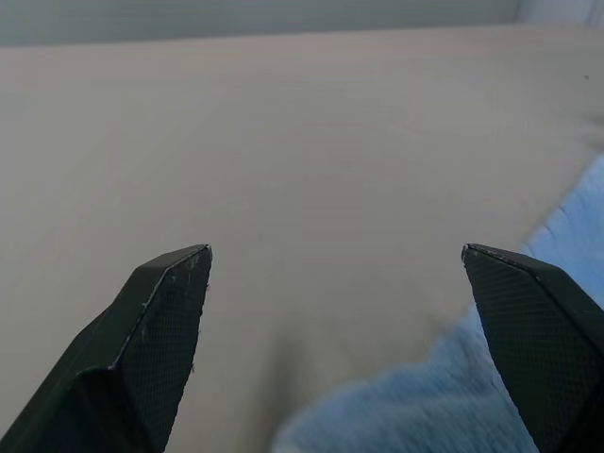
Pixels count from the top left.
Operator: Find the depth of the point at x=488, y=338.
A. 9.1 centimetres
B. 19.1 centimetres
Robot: A
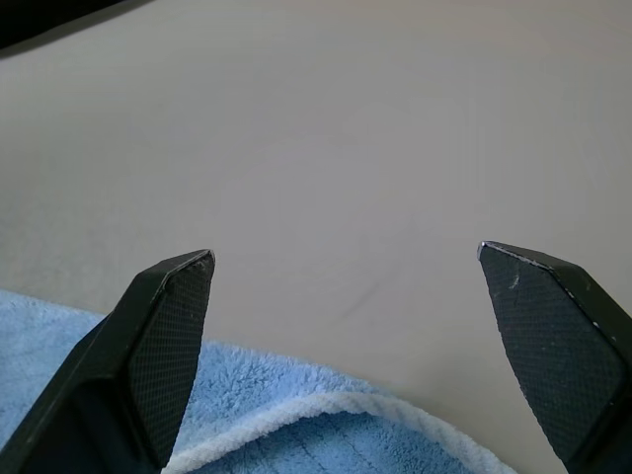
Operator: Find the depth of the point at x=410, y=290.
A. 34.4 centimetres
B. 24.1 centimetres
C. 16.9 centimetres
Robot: C
